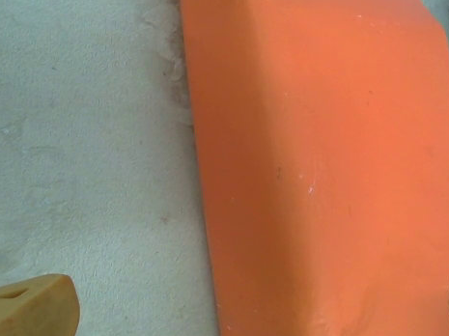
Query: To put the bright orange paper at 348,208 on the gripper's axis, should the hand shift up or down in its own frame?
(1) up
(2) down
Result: 2
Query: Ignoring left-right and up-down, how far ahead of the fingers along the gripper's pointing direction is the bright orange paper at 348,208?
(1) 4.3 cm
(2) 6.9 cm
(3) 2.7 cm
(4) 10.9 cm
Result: 2
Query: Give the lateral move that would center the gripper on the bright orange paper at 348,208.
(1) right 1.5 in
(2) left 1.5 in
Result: 1
